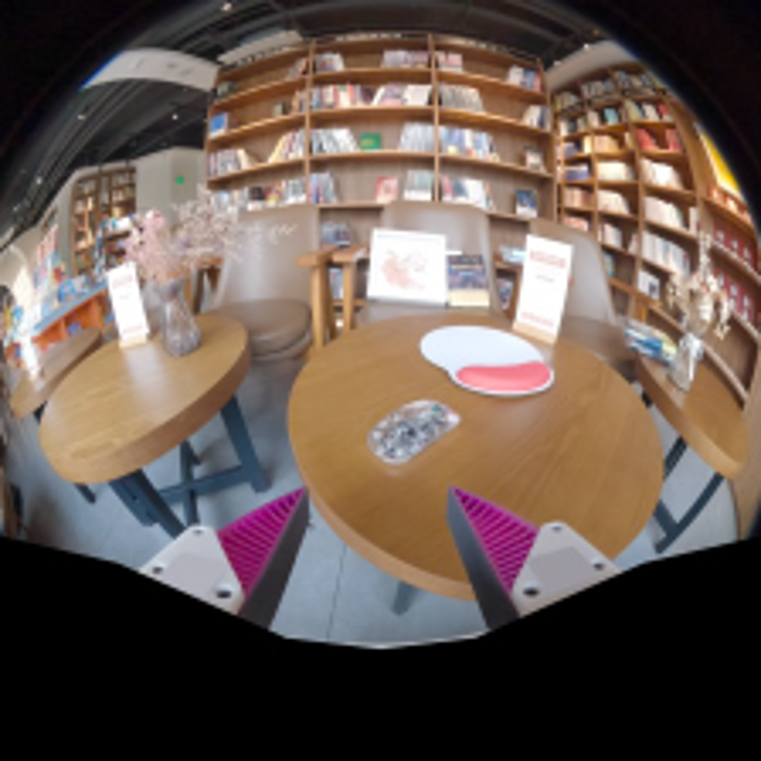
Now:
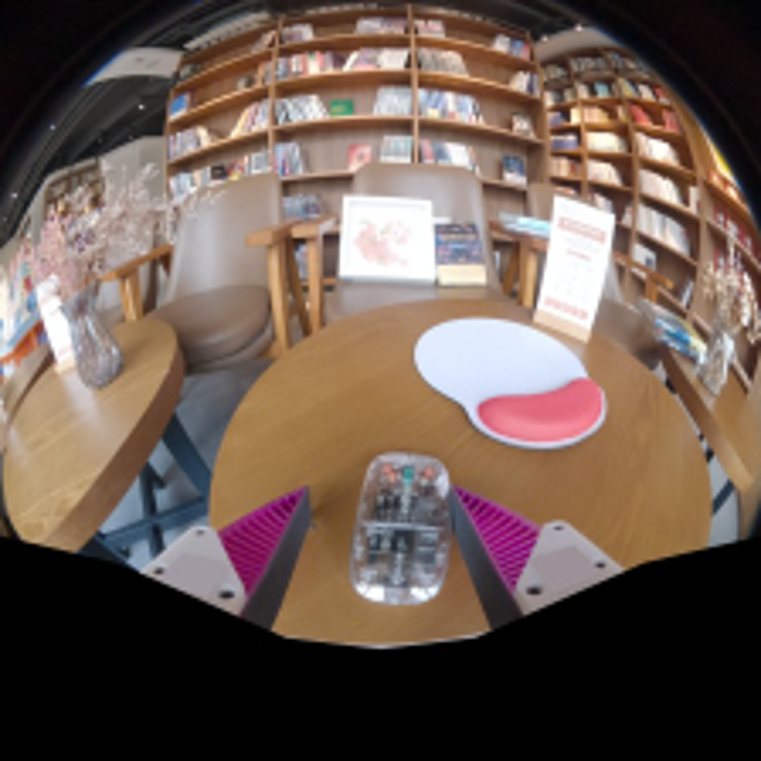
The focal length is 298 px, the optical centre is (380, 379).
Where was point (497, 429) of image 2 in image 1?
[466, 381]
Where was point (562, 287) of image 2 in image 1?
[533, 303]
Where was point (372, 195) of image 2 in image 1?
[396, 229]
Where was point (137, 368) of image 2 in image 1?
[214, 344]
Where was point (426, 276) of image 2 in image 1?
[438, 299]
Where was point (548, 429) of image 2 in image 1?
[500, 383]
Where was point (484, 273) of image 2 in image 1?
[487, 298]
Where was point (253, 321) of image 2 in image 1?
[296, 326]
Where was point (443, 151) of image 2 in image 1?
[461, 186]
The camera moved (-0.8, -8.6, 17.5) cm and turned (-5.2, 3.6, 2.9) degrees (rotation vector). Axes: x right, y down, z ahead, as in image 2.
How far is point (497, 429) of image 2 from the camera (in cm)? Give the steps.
Match in image 1: (466, 381)
Lens distortion: too large to triangulate
Depth ≈ 25.3 cm
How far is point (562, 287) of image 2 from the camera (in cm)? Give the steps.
Match in image 1: (533, 303)
Lens distortion: too large to triangulate
Depth ≈ 40.1 cm
